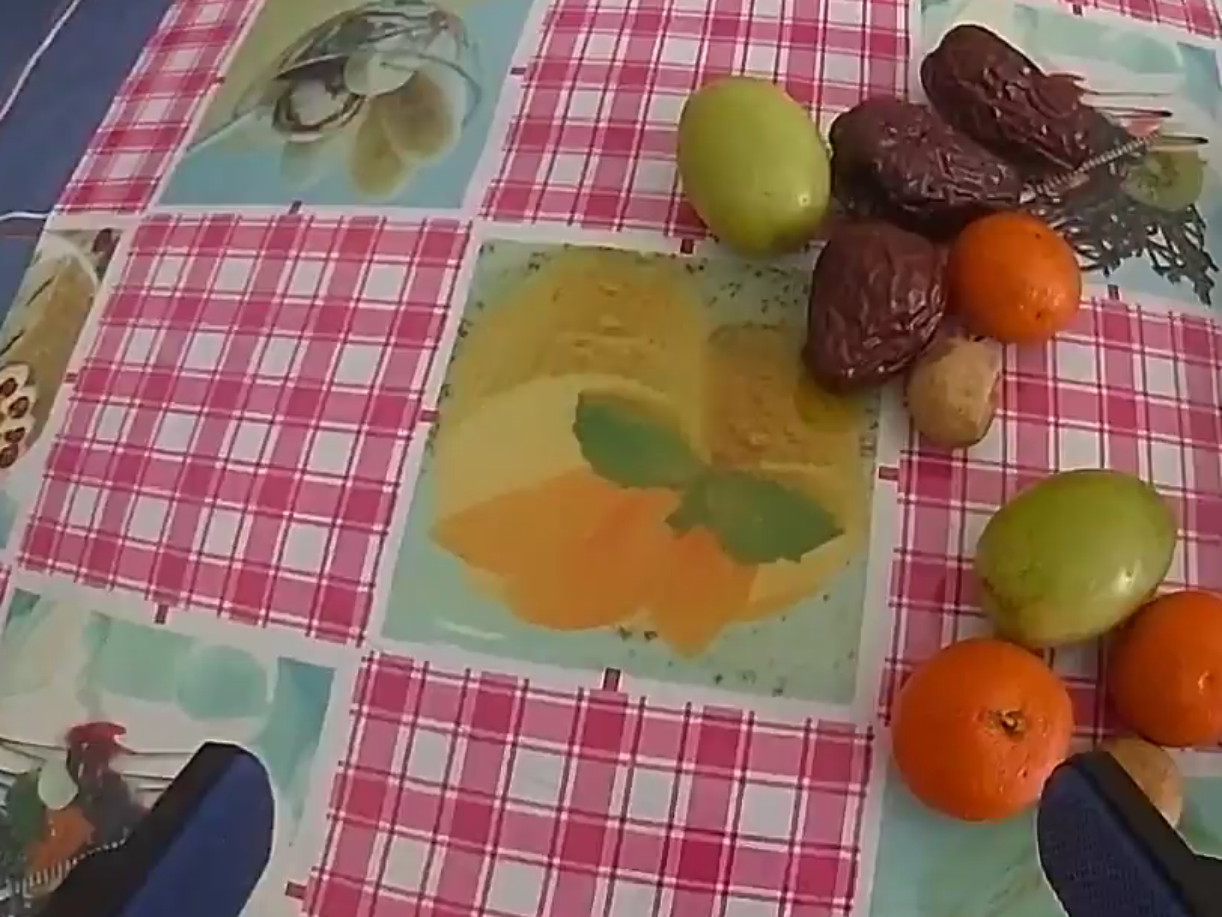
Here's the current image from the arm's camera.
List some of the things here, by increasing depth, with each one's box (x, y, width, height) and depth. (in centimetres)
- orange fruit: [891, 637, 182, 184]; 16.8 cm
- green jujube fruit: [975, 470, 202, 179]; 17.8 cm
- orange fruit: [948, 211, 133, 132]; 20.7 cm
- dried red date: [802, 221, 145, 170]; 20.8 cm
- green jujube fruit: [677, 77, 154, 179]; 21.7 cm
- dried red date: [831, 98, 194, 140]; 21.9 cm
- dried red date: [921, 24, 175, 151]; 23.2 cm

